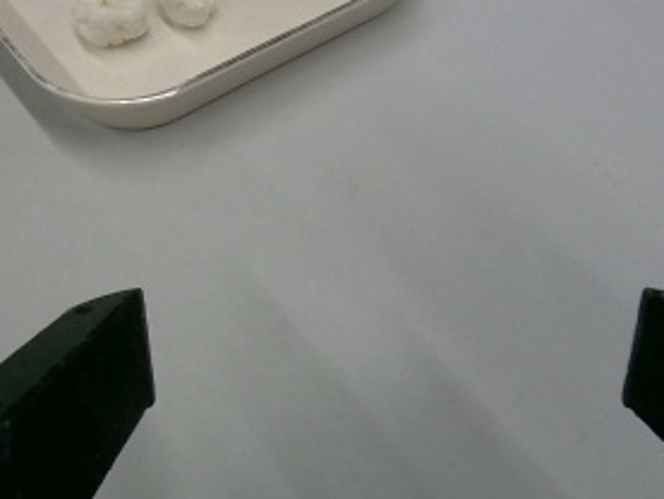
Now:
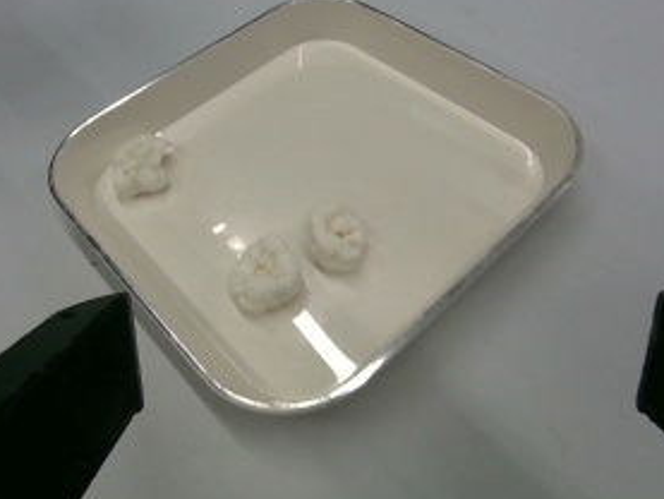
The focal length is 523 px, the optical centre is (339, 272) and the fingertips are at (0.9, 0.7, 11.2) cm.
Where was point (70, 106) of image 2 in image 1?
out of view
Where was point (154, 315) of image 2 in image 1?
out of view
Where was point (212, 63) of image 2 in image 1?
out of view
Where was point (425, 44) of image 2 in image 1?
out of view
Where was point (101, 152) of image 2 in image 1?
out of view
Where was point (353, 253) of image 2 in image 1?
[198, 4]
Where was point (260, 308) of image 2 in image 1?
[99, 38]
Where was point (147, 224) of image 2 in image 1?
out of view
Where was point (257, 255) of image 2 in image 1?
out of view
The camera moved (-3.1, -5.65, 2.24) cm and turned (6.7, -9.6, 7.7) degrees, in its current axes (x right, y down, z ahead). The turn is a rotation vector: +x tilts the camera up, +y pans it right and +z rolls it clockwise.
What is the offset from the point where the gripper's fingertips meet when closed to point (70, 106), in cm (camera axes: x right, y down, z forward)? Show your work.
Same point in image 1: out of view, so can't triangulate
Depth ~ 23.6 cm
Right of the camera = (x - centre x) * depth / focal length = (70 - 339) * 23.6 / 523 = -12.1 cm
Down from the camera = (y - centre y) * depth / focal length = (106 - 272) * 23.6 / 523 = -7.5 cm
From the fingertips = (right, down, depth) - fingertips = (-12.1, -7.5, 23.6) - (0.9, 0.7, 11.2) = (-13.0, -8.2, 12.4) cm
Between the fingers? no
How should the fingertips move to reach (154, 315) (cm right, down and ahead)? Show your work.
Same point in image 1: out of view, so can't triangulate
Depth ~ 15.1 cm
Right of the camera = (x - centre x) * depth / focal length = (154 - 339) * 15.1 / 523 = -5.3 cm
Down from the camera = (y - centre y) * depth / focal length = (315 - 272) * 15.1 / 523 = 1.2 cm
From the fingertips = (right, down, depth) - fingertips = (-5.3, 1.2, 15.1) - (0.9, 0.7, 11.2) = (-6.2, 0.5, 3.9) cm
Between the fingers? no
